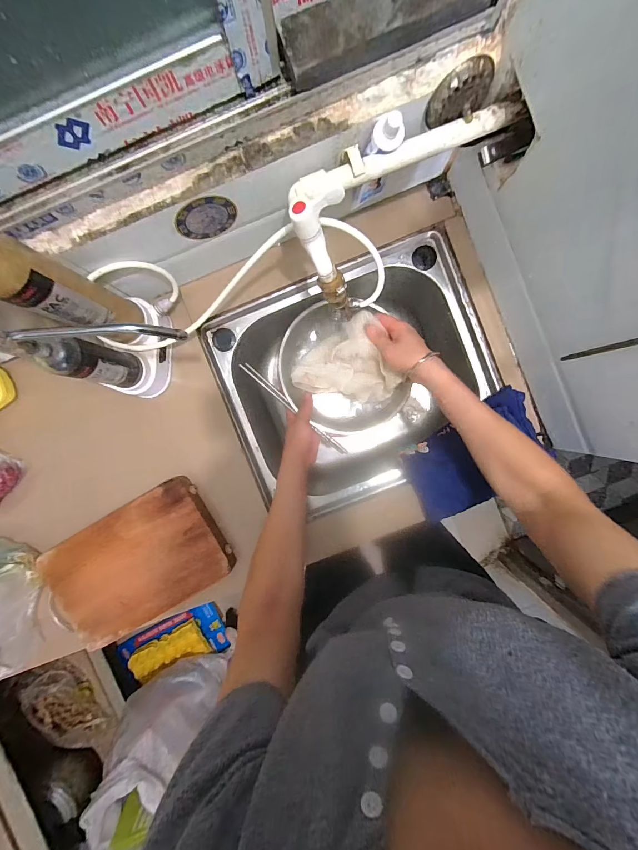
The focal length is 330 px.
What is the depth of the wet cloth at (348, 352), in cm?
55.2
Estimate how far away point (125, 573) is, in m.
0.522
